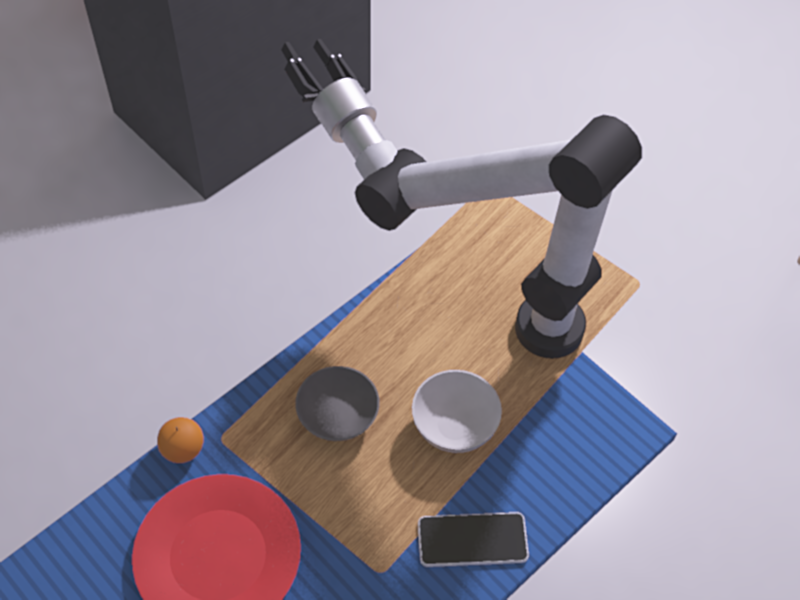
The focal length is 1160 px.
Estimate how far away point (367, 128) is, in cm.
178.4
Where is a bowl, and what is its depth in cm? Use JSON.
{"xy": [337, 403], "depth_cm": 184.6}
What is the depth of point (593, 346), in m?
2.75
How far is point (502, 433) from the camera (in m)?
1.83
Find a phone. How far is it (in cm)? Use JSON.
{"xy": [472, 539], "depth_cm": 172.2}
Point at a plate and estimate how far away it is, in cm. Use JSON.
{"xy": [217, 543], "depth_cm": 171.4}
